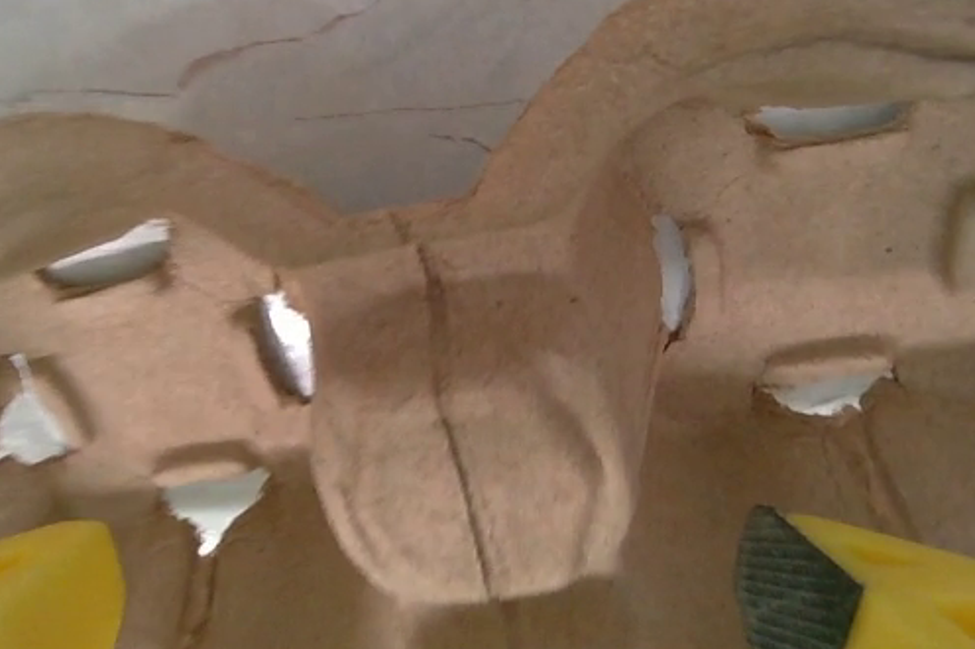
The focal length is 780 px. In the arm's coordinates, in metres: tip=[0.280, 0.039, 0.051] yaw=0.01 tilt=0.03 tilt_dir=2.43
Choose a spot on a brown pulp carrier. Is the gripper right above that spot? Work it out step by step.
Brown pulp carrier: pixel (449, 443)
Going straight down, the gripper lands at: (431, 559)
Gap right in the image ≈ 0.002 m
Gap up in the image ≈ 0.019 m
Image right, in the arm's axes = (cos(yaw), sin(yaw)) = (cos(0.01), sin(0.01)) = (1.000, 0.010)
Image up, in the arm's axes = (-sin(yaw), cos(yaw)) = (-0.010, 1.000)
Move = gap right × image right + gap up × image up = 0.002 × (1.000, 0.010) + 0.019 × (-0.010, 1.000) = (0.002, 0.019) m
Target = tip + move = (0.280, 0.039) + (0.002, 0.019) = (0.282, 0.058) m
Length of the move = √(0.002² + 0.019²) = 0.019 m
Lined up (within 0.02 m)? 0.019 < 0.02, so yes
